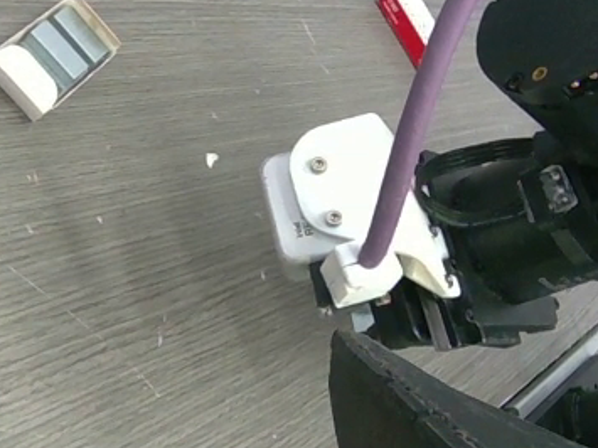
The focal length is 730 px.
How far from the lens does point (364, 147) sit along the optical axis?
0.25m

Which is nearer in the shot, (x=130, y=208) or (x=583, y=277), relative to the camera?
(x=583, y=277)

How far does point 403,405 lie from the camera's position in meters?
0.11

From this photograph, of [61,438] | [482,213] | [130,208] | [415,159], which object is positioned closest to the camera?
[415,159]

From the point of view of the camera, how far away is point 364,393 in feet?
0.41

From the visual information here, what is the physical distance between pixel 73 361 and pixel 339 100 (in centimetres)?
27.2

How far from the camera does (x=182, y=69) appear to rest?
0.37 m

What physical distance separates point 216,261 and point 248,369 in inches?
2.05

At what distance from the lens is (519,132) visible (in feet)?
2.24

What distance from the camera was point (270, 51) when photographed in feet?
1.44

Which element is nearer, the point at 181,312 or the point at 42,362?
the point at 42,362

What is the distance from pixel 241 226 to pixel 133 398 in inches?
4.49

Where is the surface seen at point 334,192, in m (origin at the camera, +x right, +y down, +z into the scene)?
(0.010, -0.010, 0.246)

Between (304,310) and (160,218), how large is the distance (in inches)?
3.75

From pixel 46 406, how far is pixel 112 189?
0.10 meters

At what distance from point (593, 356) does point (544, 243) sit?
0.38 metres

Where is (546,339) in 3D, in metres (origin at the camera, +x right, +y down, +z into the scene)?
(0.179, 0.086, 0.575)

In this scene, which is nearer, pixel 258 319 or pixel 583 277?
pixel 583 277

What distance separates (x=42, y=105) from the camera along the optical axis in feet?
0.91

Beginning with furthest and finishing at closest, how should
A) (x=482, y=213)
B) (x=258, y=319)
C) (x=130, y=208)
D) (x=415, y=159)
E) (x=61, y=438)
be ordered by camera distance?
(x=258, y=319) > (x=130, y=208) > (x=482, y=213) > (x=61, y=438) > (x=415, y=159)

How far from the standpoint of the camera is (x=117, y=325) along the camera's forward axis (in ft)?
0.93

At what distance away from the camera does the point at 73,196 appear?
0.29 m

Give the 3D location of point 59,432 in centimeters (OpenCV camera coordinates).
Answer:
(-8.6, 7.5, 24.8)
